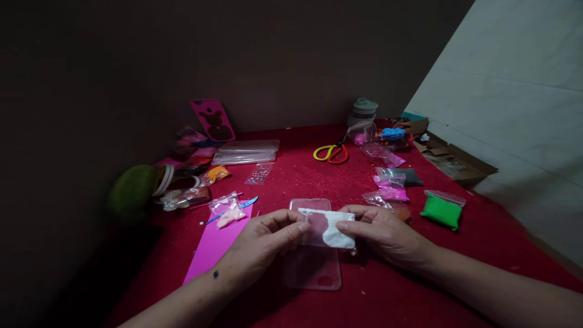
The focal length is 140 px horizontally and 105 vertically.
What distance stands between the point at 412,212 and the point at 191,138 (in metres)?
0.617

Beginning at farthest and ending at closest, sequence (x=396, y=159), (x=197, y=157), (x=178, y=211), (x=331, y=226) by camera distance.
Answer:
(x=197, y=157) → (x=396, y=159) → (x=178, y=211) → (x=331, y=226)

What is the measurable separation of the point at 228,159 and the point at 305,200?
25.0 centimetres

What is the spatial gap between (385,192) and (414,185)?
0.076 meters

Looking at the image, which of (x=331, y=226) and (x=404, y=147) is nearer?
(x=331, y=226)

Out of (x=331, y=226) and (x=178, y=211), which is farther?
(x=178, y=211)

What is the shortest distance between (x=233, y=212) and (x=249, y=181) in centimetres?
9.4

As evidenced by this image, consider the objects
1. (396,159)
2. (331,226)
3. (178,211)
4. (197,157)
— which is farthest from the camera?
(197,157)

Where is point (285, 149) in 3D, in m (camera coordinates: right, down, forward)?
(-0.038, -0.053, 0.418)

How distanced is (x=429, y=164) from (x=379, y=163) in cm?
11.6

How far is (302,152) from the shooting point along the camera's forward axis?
40.8cm

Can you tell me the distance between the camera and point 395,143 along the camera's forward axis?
1.213 feet

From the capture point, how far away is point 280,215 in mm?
195

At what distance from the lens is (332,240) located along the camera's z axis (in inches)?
7.18

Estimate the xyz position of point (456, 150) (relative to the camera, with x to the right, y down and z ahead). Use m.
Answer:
(1.322, -0.152, 1.214)

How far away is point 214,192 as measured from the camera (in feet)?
1.047

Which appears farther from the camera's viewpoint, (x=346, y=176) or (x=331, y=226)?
(x=346, y=176)

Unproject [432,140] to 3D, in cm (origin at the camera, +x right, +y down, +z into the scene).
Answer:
(127.0, -29.4, 137.5)

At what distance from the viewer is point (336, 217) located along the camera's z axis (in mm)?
191

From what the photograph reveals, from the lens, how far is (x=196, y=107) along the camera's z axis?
15.88 inches

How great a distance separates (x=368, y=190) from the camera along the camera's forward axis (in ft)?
0.977

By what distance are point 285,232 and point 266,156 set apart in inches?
10.35

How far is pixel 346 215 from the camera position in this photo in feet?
0.638
